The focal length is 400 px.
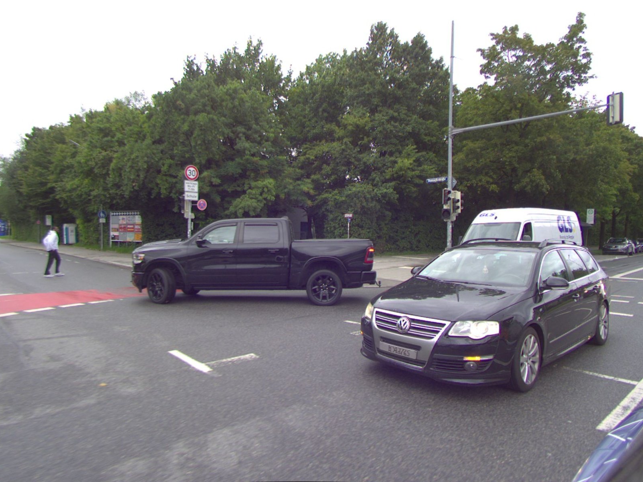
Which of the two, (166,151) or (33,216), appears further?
(33,216)

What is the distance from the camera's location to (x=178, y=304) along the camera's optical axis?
342 inches

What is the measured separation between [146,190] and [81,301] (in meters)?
16.0

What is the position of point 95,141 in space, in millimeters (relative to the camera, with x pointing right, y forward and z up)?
(-14681, 25058, 6240)

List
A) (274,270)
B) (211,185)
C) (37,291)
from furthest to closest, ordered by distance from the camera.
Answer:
(211,185), (37,291), (274,270)

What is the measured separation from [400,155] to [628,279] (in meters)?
13.7

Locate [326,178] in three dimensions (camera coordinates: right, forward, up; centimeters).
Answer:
(33, 2637, 395)

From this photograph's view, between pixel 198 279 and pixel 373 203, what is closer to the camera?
pixel 198 279

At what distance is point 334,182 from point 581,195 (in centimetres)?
2081

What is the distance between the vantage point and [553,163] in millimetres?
24117

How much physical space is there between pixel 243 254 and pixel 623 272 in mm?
16643

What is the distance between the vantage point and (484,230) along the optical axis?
14582mm

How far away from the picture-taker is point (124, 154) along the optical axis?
22.5 m

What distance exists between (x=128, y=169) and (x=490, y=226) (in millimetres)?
18572

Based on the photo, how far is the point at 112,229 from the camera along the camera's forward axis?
30328 mm

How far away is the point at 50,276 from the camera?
1351 cm

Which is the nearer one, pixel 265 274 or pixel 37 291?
pixel 265 274

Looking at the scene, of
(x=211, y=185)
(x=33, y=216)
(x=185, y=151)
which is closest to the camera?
(x=185, y=151)

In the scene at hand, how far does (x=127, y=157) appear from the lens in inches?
873

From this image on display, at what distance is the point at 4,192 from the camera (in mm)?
52849

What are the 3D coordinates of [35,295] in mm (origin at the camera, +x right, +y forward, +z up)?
(-6964, 9351, -1284)

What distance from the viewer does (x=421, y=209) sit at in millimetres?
30059

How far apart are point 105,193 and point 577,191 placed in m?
36.3
